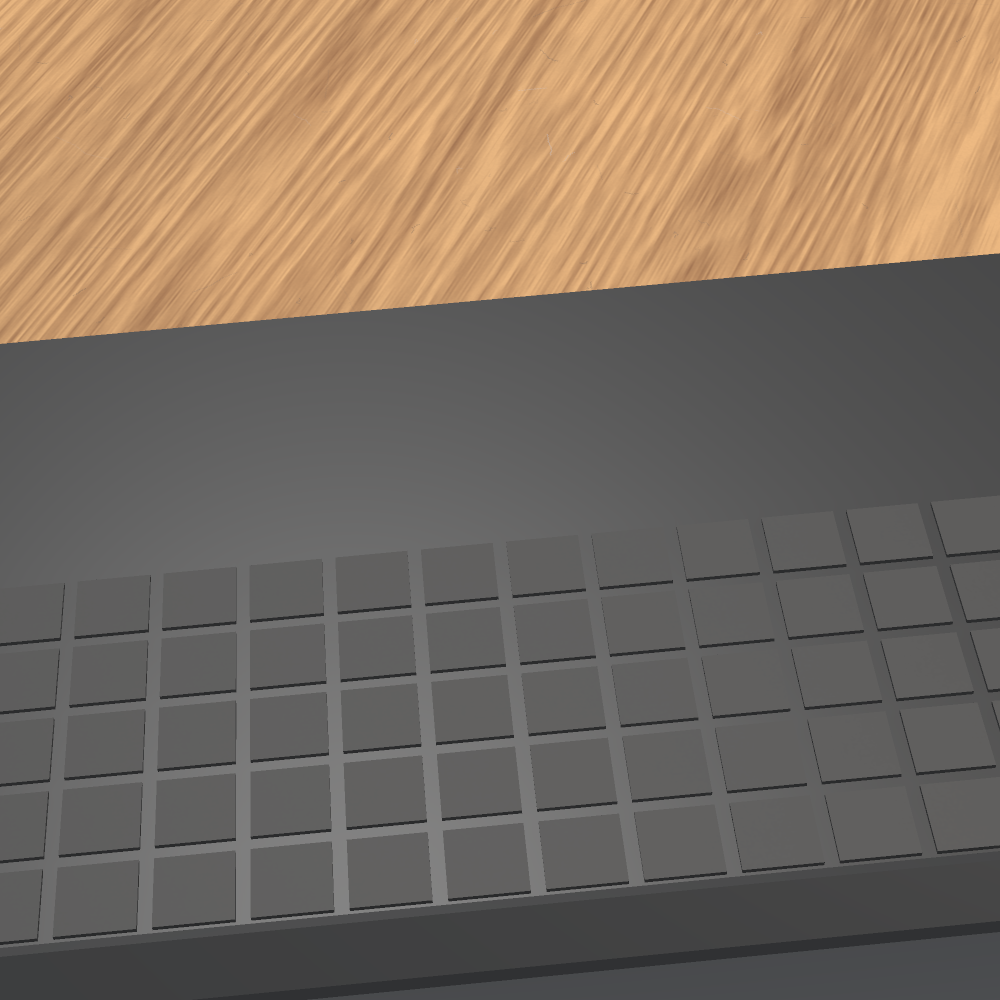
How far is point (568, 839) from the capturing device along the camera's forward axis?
428mm

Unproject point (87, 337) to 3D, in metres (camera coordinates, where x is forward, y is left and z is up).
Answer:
(0.540, 0.102, 0.040)

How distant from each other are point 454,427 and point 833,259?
0.120 meters

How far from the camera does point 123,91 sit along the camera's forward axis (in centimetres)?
63.3

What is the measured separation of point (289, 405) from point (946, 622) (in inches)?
6.42

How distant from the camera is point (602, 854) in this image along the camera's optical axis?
425mm

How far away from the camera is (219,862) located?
1.405ft

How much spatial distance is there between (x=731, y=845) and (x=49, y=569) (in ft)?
0.544

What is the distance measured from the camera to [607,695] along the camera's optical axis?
1.489 feet

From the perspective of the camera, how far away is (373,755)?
0.446m

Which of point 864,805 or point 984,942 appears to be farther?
point 864,805

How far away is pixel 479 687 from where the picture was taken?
45.6cm

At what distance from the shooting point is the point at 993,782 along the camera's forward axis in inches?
17.03

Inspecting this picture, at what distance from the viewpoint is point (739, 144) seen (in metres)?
0.602

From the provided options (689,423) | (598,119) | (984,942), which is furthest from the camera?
(598,119)

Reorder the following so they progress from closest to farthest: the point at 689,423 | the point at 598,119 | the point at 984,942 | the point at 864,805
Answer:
the point at 984,942 → the point at 864,805 → the point at 689,423 → the point at 598,119

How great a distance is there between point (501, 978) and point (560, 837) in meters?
0.212

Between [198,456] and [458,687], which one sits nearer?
[458,687]

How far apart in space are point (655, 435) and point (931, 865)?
0.957 ft

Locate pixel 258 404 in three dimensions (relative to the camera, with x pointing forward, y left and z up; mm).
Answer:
(521, 58, 23)

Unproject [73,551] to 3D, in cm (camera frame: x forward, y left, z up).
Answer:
(49.0, 9.6, -1.2)

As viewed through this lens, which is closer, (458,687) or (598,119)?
(458,687)

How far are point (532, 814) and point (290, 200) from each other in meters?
0.224
